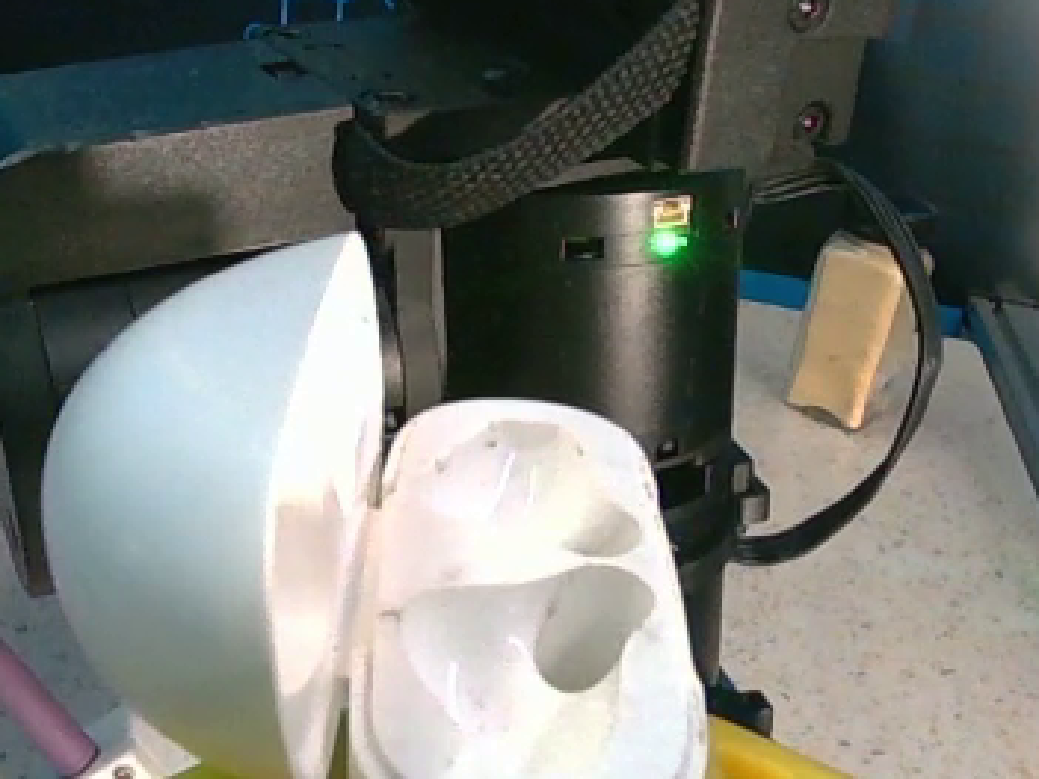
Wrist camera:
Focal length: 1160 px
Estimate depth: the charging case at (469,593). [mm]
69 millimeters

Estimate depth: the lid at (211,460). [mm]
57 millimeters

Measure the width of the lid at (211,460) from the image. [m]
0.019 meters

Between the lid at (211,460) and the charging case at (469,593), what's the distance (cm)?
1.9 centimeters

